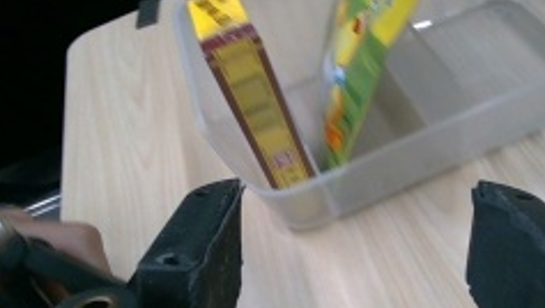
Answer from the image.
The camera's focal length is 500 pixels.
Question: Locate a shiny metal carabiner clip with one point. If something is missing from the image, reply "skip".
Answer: skip

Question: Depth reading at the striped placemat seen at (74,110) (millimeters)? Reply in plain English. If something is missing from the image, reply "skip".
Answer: skip

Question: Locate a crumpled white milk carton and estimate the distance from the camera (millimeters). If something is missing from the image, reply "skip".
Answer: skip

Question: How far is the spot at (102,81) from the box seen at (251,86) (millimeters)? Reply in plain English. If something is missing from the image, reply "skip".
Answer: Somewhere around 278 mm.

